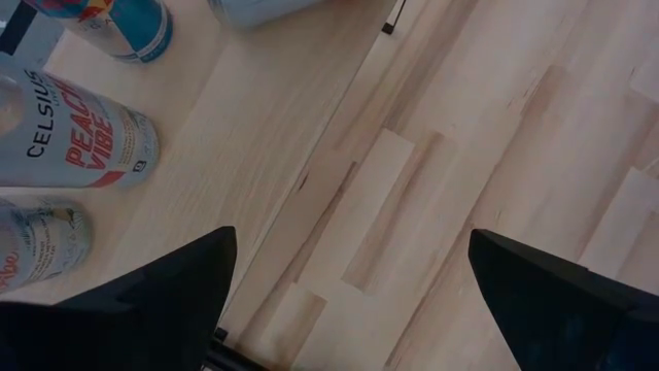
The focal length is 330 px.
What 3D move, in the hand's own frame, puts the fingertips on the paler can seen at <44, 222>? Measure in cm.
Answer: 17.5 cm to the left, 2.7 cm down, 7.5 cm forward
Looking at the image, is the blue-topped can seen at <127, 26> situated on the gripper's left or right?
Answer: Left
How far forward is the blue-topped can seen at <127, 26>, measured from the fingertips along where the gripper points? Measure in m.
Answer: 0.116 m
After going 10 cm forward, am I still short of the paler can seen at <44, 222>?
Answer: No
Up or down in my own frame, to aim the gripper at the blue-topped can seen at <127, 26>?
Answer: Up
